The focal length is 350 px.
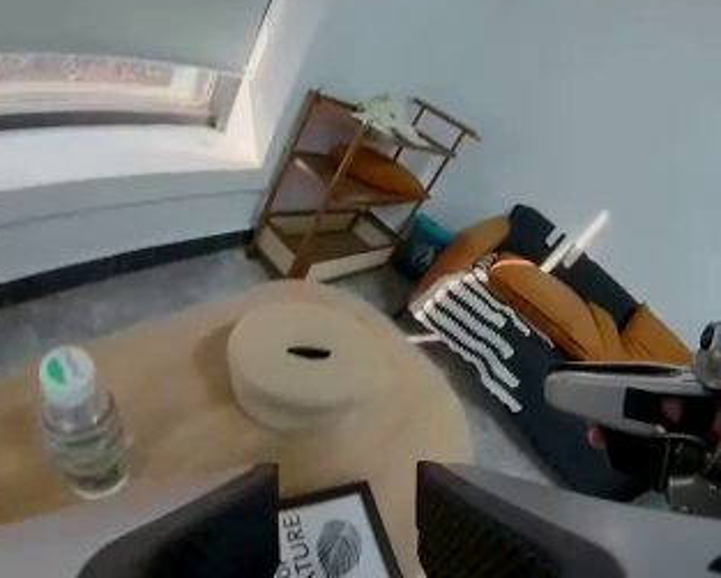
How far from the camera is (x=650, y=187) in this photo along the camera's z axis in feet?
5.043

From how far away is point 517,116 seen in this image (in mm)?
1792

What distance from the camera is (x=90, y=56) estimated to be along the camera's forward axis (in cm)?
72.6

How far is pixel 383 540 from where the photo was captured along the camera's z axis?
0.436 metres

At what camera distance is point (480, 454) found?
1.372m

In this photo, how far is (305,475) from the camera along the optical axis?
1.506 feet

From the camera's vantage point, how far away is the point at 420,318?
1511mm

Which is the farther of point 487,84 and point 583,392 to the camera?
point 487,84

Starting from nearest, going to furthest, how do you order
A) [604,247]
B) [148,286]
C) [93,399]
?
[93,399] < [148,286] < [604,247]

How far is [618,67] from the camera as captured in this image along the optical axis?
1423mm

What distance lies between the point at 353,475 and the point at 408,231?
172.0cm

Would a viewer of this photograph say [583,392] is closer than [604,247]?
Yes

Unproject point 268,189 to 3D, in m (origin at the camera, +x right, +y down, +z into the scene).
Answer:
(-0.383, -0.415, 1.400)

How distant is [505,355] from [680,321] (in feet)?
4.219

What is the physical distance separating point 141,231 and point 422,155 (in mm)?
1518

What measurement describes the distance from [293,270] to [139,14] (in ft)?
3.301

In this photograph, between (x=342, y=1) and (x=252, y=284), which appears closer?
(x=342, y=1)

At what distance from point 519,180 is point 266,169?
145.2 cm

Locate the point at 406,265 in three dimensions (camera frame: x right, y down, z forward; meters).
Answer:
(0.275, -0.138, 2.064)

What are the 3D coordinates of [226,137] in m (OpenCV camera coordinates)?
(-0.547, -0.629, 1.322)

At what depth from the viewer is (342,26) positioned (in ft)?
3.373

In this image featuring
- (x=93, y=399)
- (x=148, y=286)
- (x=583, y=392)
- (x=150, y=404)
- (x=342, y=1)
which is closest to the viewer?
(x=583, y=392)

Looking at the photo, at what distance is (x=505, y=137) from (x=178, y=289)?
188.3 centimetres
